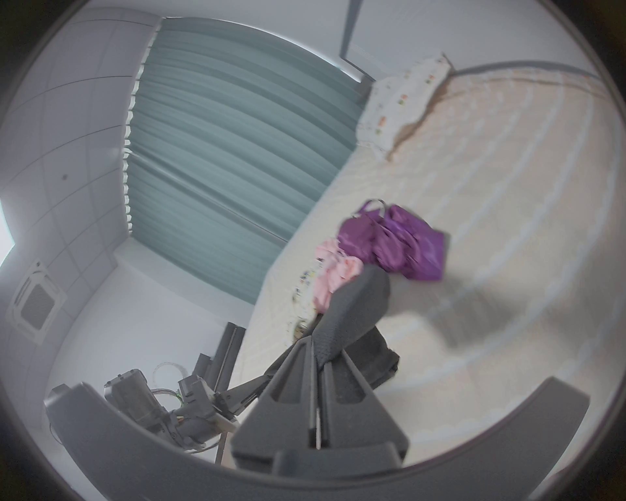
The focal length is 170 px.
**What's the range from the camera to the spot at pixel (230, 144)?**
133.3 cm

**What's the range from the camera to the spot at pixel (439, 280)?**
21.3 cm

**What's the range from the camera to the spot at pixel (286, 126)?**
124.8 cm

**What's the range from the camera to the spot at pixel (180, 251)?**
225.0 cm

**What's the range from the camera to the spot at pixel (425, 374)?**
16.1 cm

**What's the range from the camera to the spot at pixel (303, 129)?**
126.1 cm

